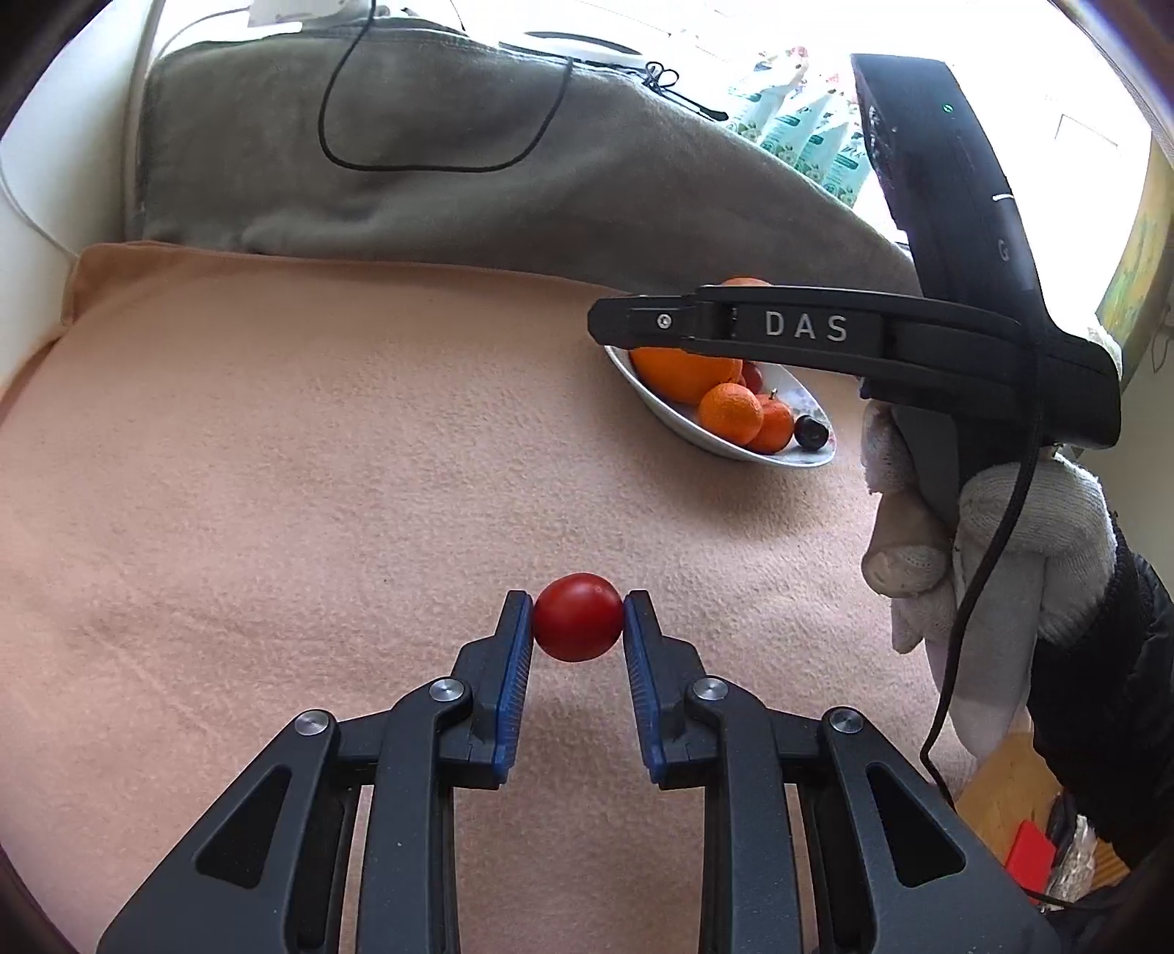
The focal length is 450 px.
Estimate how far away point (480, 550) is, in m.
0.166
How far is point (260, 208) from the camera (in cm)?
22.7
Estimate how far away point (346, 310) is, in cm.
24.8
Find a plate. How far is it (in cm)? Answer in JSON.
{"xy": [674, 415], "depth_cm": 22.2}
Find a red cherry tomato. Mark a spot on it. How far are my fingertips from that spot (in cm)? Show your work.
Where the fingertips would meet: at (578, 605), depth: about 13.1 cm
Red cherry tomato: at (577, 624), depth: about 10.8 cm
Forward = object depth - fingertip depth = 10.8 - 13.1 = -2.3 cm
Right of the fingertips: about 0.0 cm
Down from the fingertips: about -0.1 cm
Straight-line distance = sqrt(forward^2 + right^2 + down^2) = sqrt((-2.3)^2 + 0.0^2 + (-0.1)^2) = 2.3 cm
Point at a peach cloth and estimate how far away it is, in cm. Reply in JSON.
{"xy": [279, 481], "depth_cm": 15.4}
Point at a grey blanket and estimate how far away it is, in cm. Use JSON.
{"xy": [633, 194], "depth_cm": 28.5}
